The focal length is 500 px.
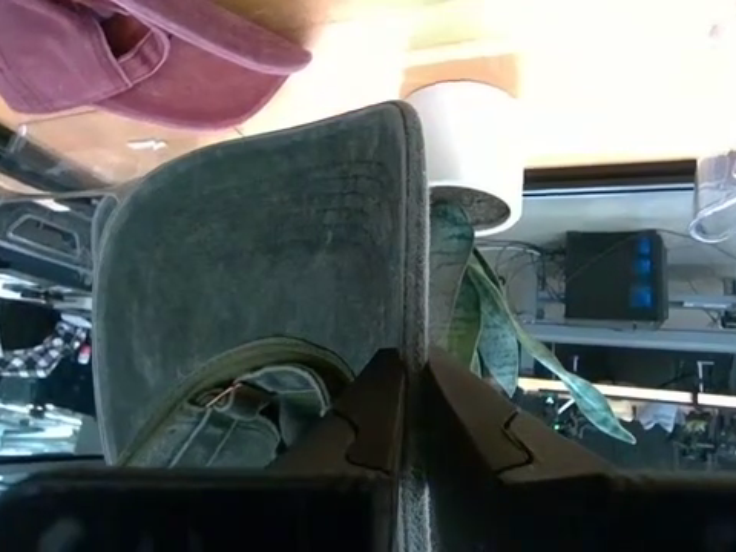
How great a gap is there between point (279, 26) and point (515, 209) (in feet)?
0.624

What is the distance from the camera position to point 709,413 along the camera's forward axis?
266.6cm

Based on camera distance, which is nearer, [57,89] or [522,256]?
[57,89]

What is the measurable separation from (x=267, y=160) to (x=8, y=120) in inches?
16.26

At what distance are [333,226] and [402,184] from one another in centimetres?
5.2

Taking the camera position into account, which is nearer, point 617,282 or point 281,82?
point 281,82

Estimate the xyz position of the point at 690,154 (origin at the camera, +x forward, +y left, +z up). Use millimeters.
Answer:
(371, -242, 92)

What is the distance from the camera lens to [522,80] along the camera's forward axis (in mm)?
316

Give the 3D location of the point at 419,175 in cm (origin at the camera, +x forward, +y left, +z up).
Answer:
(11.6, -1.2, 2.3)

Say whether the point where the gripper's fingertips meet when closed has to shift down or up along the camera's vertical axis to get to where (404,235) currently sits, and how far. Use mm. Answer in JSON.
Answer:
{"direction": "up", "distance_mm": 29}

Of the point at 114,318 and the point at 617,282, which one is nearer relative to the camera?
the point at 114,318

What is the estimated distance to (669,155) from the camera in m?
0.374

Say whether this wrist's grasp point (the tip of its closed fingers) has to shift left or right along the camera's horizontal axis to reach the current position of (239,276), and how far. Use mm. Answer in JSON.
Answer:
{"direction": "left", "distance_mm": 58}

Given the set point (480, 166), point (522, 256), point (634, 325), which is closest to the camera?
point (480, 166)

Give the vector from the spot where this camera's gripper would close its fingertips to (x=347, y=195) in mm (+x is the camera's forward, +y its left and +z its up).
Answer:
(51, 16, 46)

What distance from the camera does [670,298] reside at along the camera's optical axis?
2825mm

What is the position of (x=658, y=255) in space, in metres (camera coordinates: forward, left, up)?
(2.500, -1.468, 0.104)

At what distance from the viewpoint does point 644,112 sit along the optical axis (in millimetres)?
331

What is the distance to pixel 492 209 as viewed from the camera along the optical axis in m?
0.344

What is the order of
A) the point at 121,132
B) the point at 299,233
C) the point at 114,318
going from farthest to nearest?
the point at 121,132 > the point at 114,318 > the point at 299,233

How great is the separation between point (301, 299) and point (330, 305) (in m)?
0.014

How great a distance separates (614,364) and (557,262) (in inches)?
25.88

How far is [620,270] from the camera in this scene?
8.404ft

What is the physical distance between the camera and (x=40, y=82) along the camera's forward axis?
11.71 inches

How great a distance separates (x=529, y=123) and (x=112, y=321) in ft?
0.992

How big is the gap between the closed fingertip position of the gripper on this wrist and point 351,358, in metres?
0.051

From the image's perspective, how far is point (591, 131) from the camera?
35.9 cm
